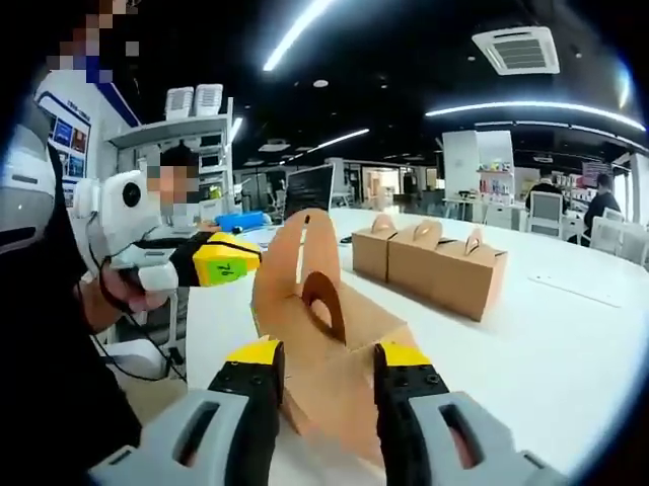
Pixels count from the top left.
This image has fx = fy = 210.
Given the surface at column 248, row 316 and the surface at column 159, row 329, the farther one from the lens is the surface at column 159, row 329.
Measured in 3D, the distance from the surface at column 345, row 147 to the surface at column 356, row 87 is 2.3 m.
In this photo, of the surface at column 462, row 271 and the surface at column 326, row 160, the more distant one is the surface at column 326, row 160.
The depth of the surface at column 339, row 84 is 2.7 m.
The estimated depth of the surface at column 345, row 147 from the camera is 5.1 m.
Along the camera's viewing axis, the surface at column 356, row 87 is 2.7 m out.
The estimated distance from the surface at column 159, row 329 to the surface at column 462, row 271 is 0.9 m.
